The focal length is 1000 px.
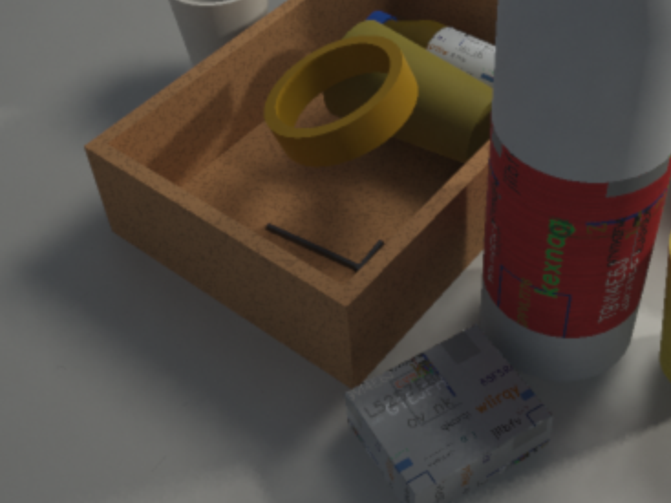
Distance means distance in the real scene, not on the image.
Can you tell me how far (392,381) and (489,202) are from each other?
0.349 feet

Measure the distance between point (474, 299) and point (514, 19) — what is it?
0.751ft

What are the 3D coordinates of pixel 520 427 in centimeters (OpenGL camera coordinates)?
(9.2, -8.7, -50.0)

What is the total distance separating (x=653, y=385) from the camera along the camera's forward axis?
0.54 metres

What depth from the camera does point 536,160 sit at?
1.432 feet

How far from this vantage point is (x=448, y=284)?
596mm

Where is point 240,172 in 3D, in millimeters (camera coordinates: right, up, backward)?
(-63, 53, -671)

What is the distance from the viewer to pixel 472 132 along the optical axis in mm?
607

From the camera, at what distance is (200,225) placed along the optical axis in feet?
1.81

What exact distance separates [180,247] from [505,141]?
0.738 ft

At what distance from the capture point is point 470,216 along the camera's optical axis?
0.57 meters

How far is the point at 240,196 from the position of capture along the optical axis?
65.6cm

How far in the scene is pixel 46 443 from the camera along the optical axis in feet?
1.80

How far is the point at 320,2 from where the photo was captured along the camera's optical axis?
69.1 cm

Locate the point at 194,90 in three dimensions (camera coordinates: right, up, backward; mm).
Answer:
(-89, 102, -630)
